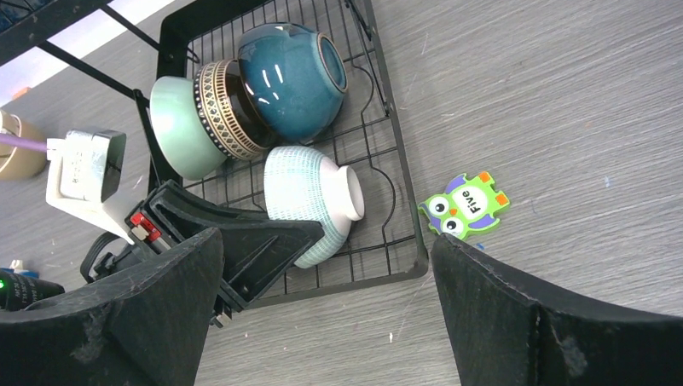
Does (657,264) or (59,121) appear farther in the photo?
(59,121)

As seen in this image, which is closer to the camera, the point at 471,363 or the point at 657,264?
the point at 471,363

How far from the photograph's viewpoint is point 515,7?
0.385 metres

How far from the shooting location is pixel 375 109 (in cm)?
40.9

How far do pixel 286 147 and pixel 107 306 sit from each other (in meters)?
0.243

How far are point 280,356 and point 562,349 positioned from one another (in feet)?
1.140

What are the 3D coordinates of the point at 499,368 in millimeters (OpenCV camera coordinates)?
(39, 44, 92)

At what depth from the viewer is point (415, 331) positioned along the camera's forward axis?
32.9 centimetres

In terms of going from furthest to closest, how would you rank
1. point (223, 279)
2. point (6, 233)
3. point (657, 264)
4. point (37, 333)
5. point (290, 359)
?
point (6, 233) > point (290, 359) > point (657, 264) > point (223, 279) > point (37, 333)

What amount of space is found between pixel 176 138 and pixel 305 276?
0.193m

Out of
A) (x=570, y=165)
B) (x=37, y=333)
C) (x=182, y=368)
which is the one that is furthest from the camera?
(x=570, y=165)

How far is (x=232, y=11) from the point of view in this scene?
0.517 metres

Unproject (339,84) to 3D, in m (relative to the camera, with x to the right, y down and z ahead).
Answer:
(-0.002, -0.102, 0.349)

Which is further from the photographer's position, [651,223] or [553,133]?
[553,133]

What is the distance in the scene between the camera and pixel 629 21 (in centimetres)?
33.9

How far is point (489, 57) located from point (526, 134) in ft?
0.308

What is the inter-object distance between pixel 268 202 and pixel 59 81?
26.88 inches

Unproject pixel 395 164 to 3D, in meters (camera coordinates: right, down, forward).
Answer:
(0.055, -0.029, 0.380)

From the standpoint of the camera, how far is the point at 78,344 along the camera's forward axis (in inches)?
2.50

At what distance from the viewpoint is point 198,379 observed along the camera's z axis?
0.397 metres

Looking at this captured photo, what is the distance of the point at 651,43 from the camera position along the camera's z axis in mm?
327

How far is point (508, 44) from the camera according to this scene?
376mm

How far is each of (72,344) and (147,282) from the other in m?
0.028
